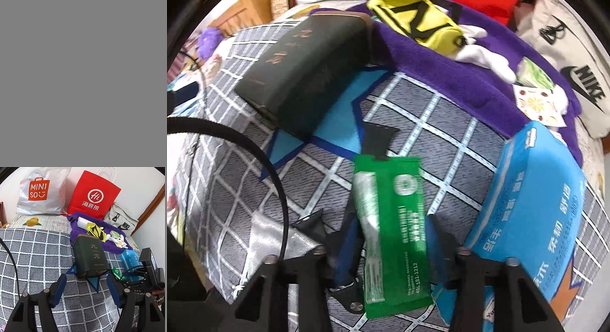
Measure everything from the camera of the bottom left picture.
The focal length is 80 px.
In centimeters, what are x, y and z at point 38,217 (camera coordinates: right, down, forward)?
(-20.0, -14.7, 29.7)

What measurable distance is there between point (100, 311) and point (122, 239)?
0.396 m

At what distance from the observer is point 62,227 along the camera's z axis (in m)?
0.318

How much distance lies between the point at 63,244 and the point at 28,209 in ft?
0.828

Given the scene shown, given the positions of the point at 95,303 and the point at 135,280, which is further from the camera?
the point at 135,280

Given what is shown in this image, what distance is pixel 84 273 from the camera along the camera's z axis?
18.5 cm

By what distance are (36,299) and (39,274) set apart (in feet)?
0.414

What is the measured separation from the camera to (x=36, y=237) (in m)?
0.217

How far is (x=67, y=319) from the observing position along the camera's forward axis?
0.403 feet

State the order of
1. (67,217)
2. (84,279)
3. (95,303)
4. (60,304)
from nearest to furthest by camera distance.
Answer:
1. (60,304)
2. (95,303)
3. (84,279)
4. (67,217)

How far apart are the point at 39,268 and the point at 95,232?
243 mm

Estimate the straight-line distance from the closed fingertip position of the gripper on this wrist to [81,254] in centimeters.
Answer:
7.8

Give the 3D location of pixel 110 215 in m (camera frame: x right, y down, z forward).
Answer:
(0.179, -0.225, 0.454)

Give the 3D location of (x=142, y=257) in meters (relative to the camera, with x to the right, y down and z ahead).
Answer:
(0.153, 0.018, 0.155)

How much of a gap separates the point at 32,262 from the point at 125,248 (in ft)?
1.467

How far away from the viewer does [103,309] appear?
0.170m

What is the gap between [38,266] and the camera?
0.182 metres

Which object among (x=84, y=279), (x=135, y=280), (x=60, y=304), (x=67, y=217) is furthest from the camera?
(x=67, y=217)

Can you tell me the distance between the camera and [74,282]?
0.189m

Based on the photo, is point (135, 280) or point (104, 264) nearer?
point (104, 264)

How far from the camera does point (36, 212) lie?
284mm

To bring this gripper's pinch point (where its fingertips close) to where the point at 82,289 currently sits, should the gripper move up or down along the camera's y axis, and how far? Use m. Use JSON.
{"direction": "down", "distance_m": 0.065}

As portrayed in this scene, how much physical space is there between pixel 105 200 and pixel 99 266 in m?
0.368

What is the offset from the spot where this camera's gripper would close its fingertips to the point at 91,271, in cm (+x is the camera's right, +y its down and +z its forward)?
(1.4, 0.5, 4.6)

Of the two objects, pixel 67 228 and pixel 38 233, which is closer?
pixel 38 233

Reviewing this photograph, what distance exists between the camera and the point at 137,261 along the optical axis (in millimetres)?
293

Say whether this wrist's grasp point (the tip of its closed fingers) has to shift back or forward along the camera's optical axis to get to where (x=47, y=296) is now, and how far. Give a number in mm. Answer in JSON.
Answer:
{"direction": "back", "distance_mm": 65}
